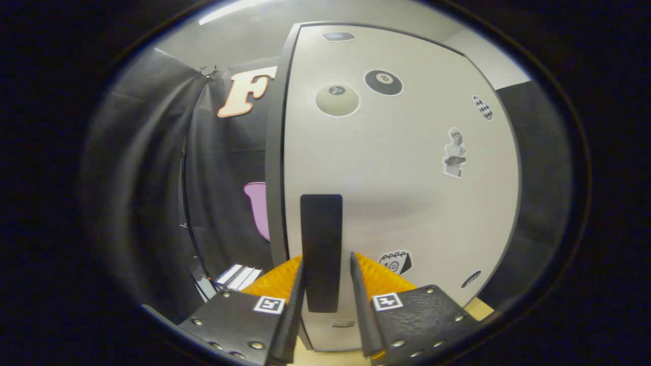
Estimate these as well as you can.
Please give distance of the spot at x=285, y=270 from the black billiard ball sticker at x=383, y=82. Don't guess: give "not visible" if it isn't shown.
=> 8.8 inches
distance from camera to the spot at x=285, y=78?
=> 5.6 inches
